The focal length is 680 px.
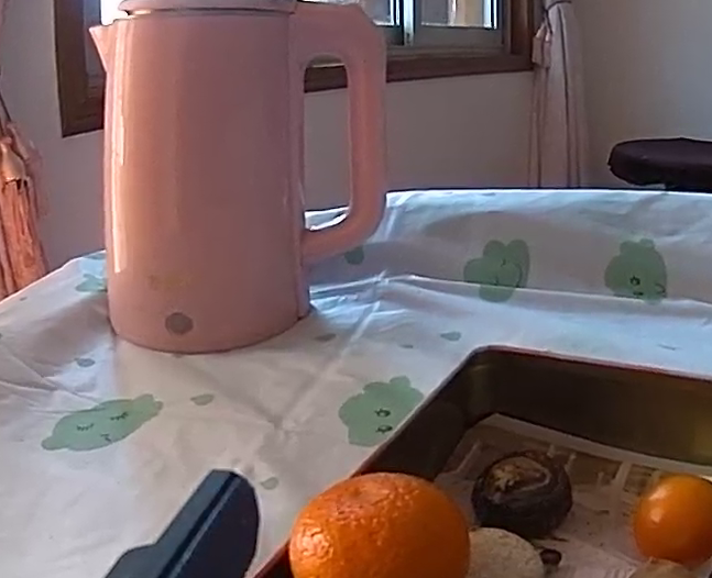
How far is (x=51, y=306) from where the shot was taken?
439 mm

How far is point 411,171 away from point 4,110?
3.955ft

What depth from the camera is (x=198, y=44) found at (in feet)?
1.192

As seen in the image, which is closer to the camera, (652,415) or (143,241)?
(652,415)

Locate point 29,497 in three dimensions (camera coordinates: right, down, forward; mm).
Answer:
(-154, 92, 273)

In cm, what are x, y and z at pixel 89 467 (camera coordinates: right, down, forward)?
(-13.1, 8.3, 29.8)

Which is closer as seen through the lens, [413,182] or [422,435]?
[422,435]

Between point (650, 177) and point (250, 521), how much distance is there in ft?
6.953

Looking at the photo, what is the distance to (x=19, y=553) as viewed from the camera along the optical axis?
23.7 cm

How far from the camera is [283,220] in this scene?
42.3 centimetres

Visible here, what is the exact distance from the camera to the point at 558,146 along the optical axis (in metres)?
2.325

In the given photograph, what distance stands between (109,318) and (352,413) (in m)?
0.207

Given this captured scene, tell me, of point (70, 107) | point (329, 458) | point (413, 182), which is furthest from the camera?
point (413, 182)

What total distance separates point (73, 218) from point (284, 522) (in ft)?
3.197

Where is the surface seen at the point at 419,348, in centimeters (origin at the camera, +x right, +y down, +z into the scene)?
(3.7, 3.5, 38.8)

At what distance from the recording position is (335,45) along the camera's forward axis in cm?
40.0

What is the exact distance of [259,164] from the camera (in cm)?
40.1

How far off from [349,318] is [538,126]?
2.113 metres

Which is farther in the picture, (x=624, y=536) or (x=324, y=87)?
(x=324, y=87)

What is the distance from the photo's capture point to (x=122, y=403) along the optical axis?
0.353 m

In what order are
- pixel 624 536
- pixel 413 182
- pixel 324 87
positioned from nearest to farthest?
1. pixel 624 536
2. pixel 324 87
3. pixel 413 182

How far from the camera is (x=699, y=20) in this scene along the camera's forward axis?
215.6 centimetres

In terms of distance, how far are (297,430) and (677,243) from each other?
0.959 ft
